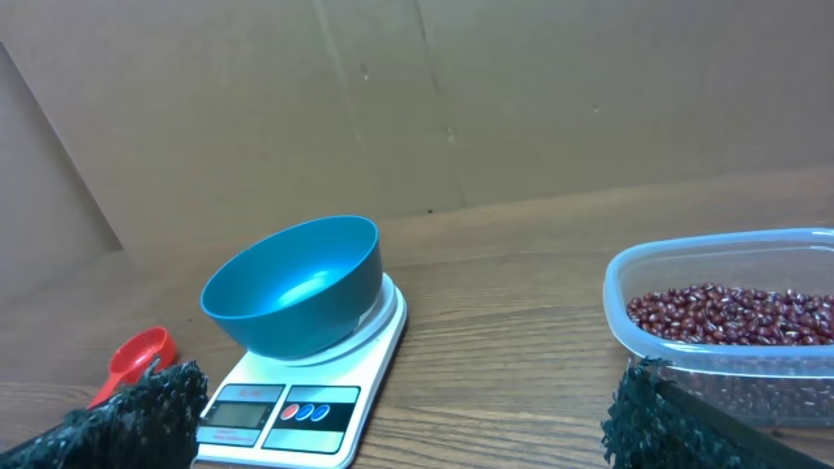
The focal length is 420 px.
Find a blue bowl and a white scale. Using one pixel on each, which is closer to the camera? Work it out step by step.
Blue bowl: at (274, 284), depth ≈ 45.3 cm
White scale: at (284, 414), depth ≈ 33.4 cm
Comparison: 33.4 < 45.3
Closer: white scale
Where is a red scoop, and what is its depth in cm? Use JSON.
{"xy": [151, 343], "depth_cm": 48.8}
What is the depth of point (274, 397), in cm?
35.2
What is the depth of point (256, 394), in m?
0.36
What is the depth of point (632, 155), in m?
0.54
